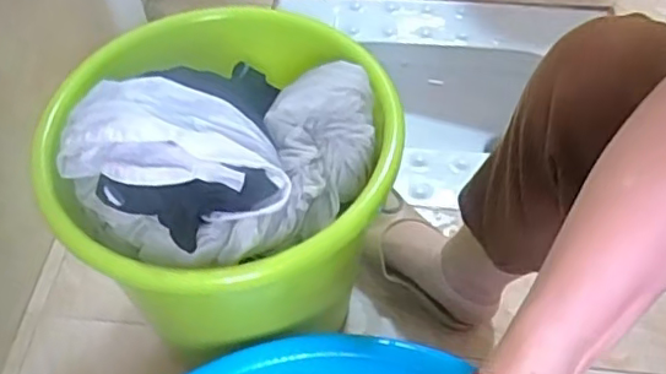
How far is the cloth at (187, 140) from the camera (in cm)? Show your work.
Edges: (56, 165), (286, 176)
Physical span ≈ 18.3 cm
Span in the image = √((286 - 56)² + (176 - 165)²) = 230 px
Focal length ≈ 690 px
Depth = focal length · physical span / span in the image = 690 · 18.3 / 230 = 54.9 cm
